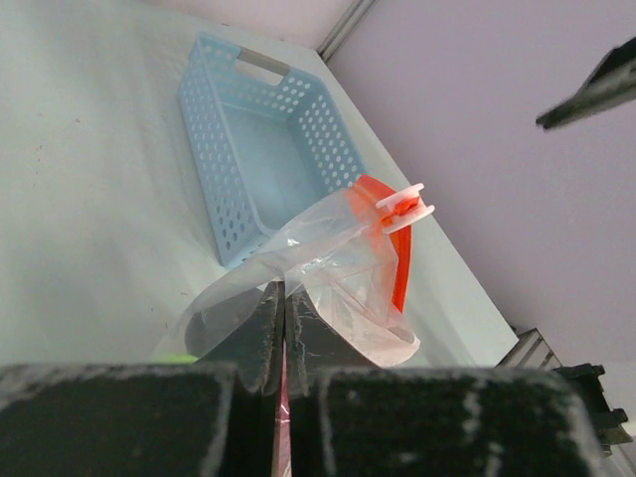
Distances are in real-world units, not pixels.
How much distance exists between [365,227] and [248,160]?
0.43 m

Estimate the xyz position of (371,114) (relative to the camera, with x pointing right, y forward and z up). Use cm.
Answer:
(11.3, 93.8, 26.9)

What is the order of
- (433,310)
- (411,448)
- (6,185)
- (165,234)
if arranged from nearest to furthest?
1. (411,448)
2. (6,185)
3. (165,234)
4. (433,310)

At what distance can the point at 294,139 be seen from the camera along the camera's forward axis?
649 millimetres

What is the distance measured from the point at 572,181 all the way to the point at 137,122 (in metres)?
0.68

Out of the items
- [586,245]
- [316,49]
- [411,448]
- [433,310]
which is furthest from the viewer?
[316,49]

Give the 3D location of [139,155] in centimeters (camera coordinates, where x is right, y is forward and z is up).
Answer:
(-19.2, 44.5, 8.9)

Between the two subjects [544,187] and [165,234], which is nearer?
[165,234]

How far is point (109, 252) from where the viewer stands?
36.2 cm

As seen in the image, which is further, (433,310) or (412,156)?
(412,156)

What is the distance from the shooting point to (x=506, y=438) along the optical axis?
3.2 cm

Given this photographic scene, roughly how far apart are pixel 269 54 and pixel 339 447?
0.83 meters

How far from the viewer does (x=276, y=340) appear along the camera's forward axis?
3.81 inches

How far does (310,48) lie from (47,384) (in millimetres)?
985

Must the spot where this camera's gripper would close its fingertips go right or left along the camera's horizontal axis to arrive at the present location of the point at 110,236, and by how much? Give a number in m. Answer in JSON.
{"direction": "left", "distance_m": 0.176}

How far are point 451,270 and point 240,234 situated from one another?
0.46 m

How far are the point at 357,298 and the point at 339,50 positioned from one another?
0.92 meters

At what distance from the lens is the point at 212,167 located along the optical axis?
450 millimetres

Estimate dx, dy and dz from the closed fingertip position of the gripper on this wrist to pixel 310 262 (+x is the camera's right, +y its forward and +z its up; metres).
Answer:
(0.008, -0.005, 0.011)

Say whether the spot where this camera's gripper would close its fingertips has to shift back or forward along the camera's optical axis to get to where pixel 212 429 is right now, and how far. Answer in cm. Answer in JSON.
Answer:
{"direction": "back", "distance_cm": 11.7}

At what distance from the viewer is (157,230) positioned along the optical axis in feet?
1.34

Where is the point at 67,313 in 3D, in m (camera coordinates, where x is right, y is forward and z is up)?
(-0.192, 0.313, -0.057)

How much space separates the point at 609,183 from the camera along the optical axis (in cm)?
70.1

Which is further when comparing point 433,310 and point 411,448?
point 433,310

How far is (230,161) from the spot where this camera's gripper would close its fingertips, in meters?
0.30

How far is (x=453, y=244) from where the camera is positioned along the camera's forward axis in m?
0.87

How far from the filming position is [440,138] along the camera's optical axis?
2.799 feet
